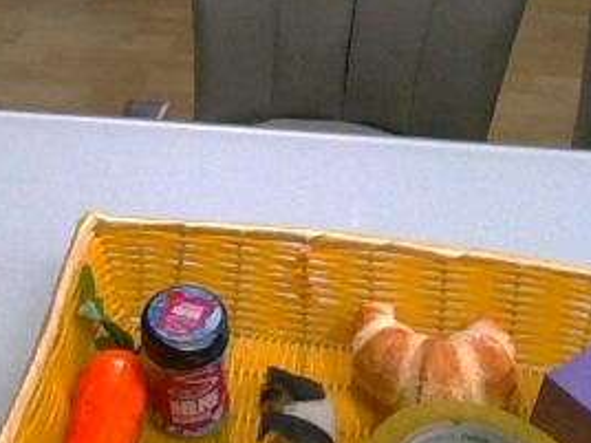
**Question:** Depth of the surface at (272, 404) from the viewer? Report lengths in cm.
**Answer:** approximately 50.6 centimeters

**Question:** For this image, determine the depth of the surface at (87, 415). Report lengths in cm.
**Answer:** approximately 46.7 centimeters

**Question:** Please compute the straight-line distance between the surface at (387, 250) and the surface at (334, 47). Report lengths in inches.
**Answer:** approximately 22.8 inches

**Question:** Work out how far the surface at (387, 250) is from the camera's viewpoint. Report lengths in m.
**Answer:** approximately 0.568 meters

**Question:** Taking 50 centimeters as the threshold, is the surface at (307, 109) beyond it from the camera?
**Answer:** yes

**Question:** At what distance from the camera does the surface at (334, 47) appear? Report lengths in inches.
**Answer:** approximately 43.2 inches

